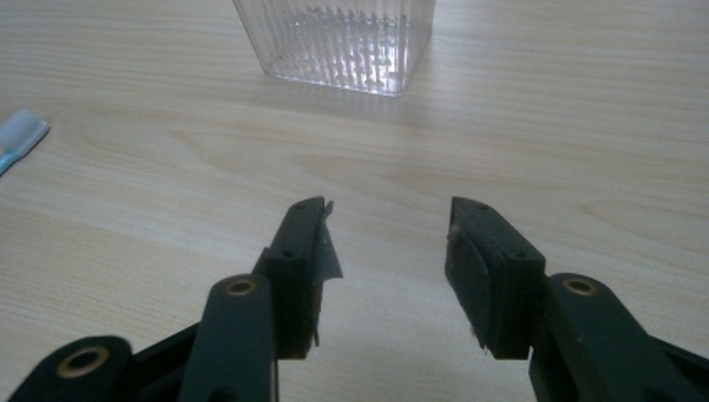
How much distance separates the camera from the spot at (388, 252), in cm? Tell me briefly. 17.0 cm, roughly.
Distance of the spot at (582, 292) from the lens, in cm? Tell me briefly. I'd estimate 6.5 cm.
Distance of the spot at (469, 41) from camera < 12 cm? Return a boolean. false
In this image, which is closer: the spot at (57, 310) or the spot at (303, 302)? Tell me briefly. The closer one is the spot at (303, 302).
